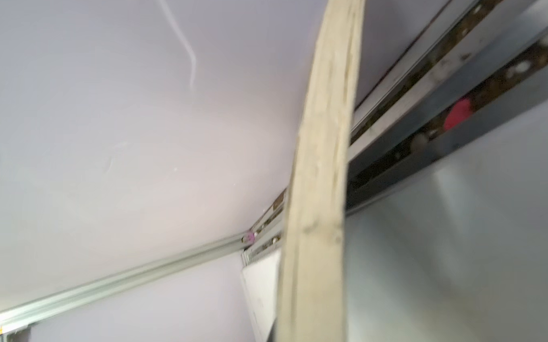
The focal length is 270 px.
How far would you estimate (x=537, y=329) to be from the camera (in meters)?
0.07

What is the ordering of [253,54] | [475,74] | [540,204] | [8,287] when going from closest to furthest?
1. [540,204]
2. [475,74]
3. [253,54]
4. [8,287]

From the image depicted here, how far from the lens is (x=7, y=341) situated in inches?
17.81

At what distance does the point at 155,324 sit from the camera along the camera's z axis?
1.842 ft

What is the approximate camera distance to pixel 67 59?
104 millimetres

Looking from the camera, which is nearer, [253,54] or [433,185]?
[433,185]

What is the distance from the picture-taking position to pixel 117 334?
545mm

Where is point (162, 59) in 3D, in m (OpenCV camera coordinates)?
(-0.044, -0.042, 0.115)

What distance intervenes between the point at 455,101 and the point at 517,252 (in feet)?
0.19

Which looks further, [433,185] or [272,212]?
[272,212]

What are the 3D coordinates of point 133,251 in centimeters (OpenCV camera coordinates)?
(-20.2, 11.0, 42.3)

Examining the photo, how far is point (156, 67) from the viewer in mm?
119

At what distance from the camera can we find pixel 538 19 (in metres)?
0.08

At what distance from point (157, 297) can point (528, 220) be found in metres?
0.63

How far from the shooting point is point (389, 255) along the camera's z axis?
0.439ft

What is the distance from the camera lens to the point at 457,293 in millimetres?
100

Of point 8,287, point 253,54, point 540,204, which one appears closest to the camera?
point 540,204

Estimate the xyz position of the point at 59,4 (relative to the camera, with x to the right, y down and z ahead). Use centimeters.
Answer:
(-6.1, -4.5, 8.6)

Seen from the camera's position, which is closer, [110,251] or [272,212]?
[110,251]

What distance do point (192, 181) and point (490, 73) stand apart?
0.733 feet

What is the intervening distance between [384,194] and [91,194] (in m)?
0.20

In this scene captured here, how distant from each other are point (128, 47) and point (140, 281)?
0.55 m

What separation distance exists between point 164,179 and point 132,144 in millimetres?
62
